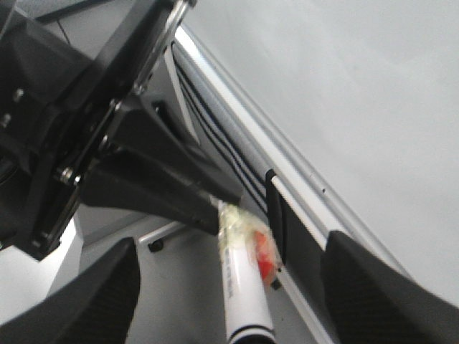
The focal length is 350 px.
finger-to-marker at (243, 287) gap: 1 centimetre
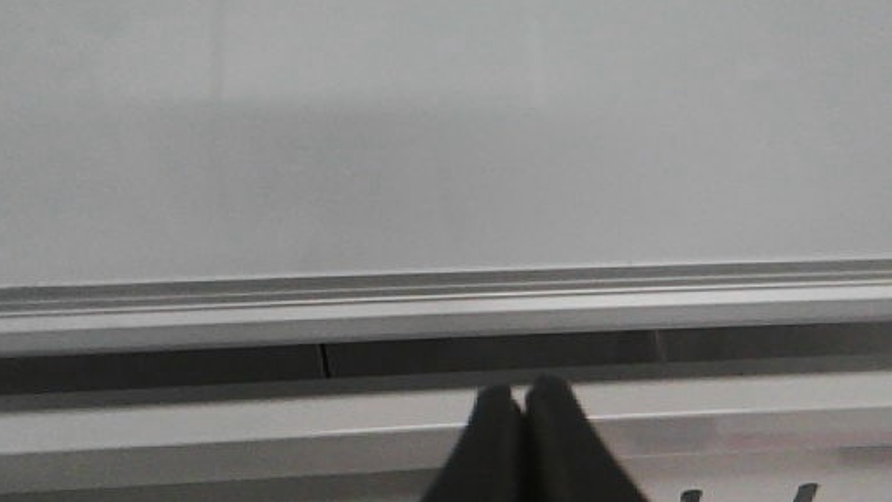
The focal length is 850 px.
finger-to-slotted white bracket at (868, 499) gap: 24 centimetres
